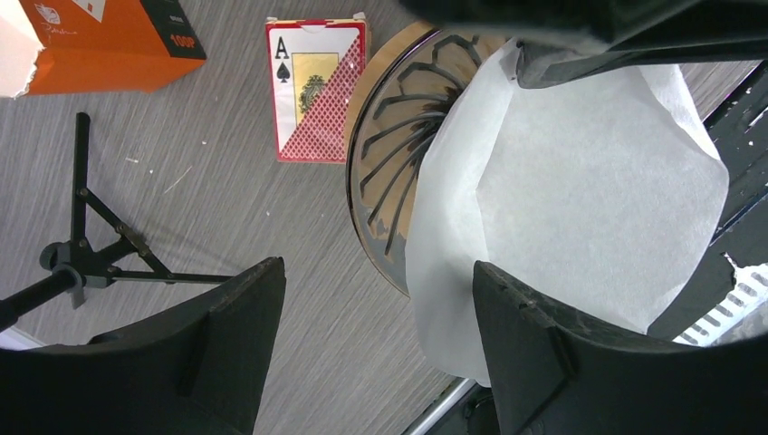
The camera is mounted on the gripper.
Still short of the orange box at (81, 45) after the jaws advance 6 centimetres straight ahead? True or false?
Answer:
True
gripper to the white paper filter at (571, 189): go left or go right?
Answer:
right
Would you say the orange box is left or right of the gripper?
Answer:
left
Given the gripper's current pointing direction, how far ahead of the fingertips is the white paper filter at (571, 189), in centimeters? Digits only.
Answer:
1.0
